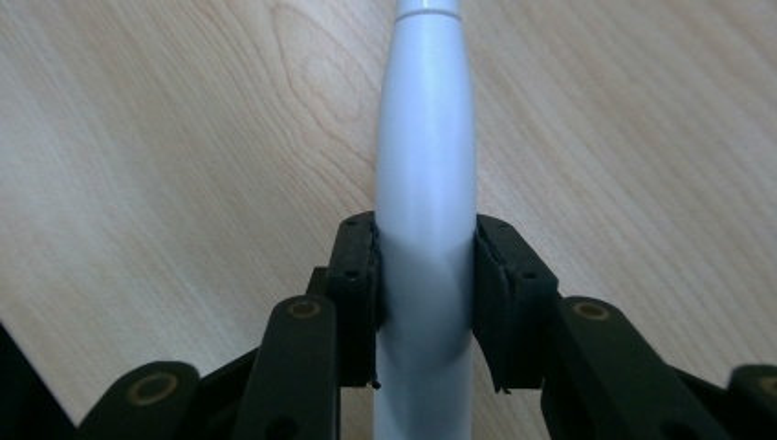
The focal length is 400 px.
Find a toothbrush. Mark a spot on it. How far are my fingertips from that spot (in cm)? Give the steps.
Where the fingertips would meet: pixel (419, 243), depth ≈ 11.2 cm
Toothbrush: pixel (424, 186), depth ≈ 8.8 cm
Ahead = object depth - fingertip depth = 8.8 - 11.2 = -2.4 cm
Right of the fingertips ≈ -0.1 cm
Down from the fingertips ≈ -1.4 cm
Distance = √(ahead² + right² + down²) = √((-2.4)² + (-0.1)² + (-1.4)²) = 2.8 cm
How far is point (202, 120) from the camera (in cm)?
12.6
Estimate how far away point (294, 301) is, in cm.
7.2
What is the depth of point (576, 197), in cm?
12.7
